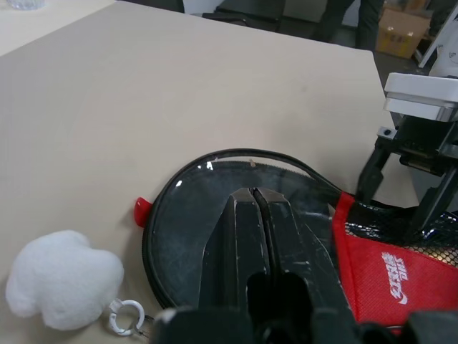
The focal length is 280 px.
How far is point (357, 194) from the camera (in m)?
0.256
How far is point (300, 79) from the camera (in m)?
0.463
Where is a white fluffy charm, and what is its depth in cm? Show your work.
Position in the image: (63, 280)
Edge pixels: (72, 329), (81, 233)
Span in the image = √((81 - 72)² + (329 - 233)²) = 96 px
Physical span ≈ 5.8 cm
Distance from the camera = focal length · physical span / span in the image = 280 · 5.8 / 96 = 16.9 cm
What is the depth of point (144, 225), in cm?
22.2
